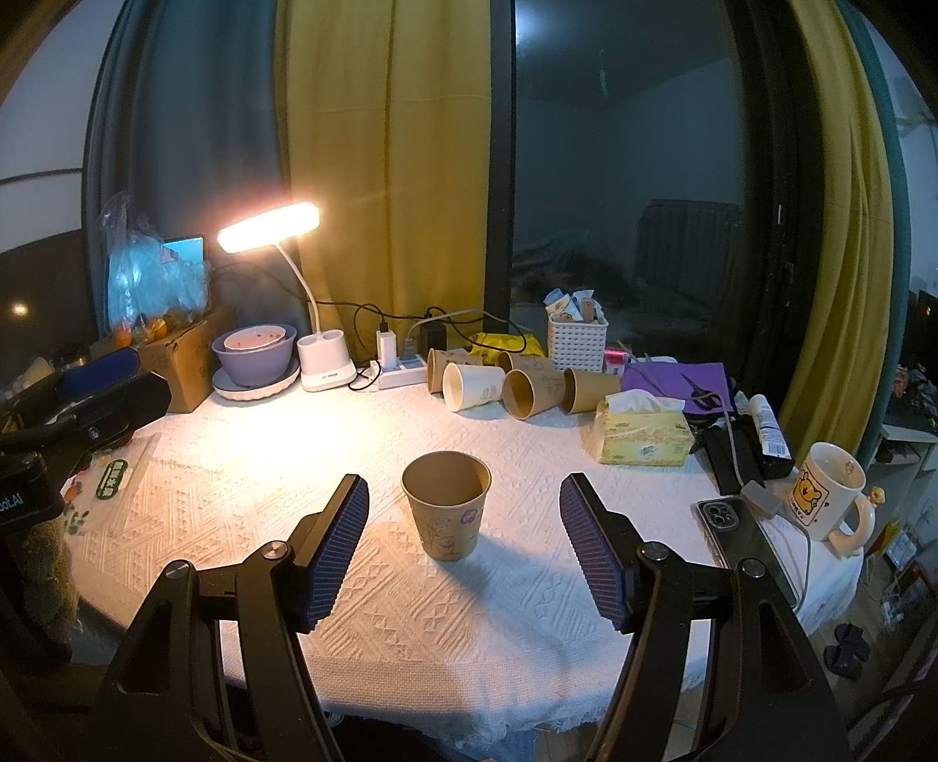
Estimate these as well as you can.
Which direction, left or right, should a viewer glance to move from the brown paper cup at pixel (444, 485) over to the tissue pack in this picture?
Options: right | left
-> right
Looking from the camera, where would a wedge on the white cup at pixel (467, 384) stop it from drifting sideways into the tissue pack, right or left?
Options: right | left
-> right
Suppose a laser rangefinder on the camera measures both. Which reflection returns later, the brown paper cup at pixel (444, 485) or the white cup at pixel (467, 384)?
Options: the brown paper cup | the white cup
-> the white cup
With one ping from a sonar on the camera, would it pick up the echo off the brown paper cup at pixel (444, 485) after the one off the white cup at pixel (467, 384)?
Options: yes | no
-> no
